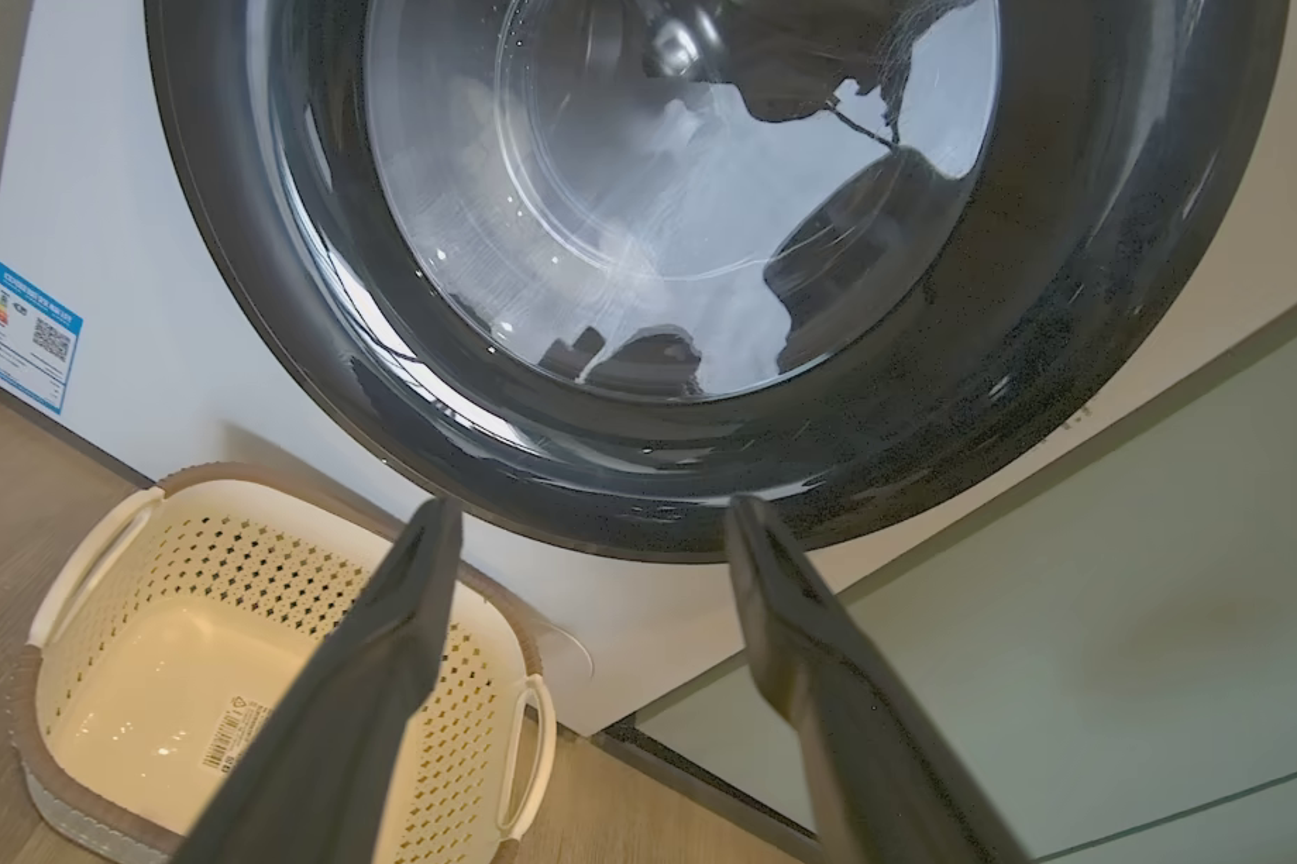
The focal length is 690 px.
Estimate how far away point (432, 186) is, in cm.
38.6
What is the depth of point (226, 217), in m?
0.37
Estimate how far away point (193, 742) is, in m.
0.47
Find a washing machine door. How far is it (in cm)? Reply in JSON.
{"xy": [1105, 272], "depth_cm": 30.0}
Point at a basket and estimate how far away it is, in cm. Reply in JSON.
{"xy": [119, 541], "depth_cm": 40.4}
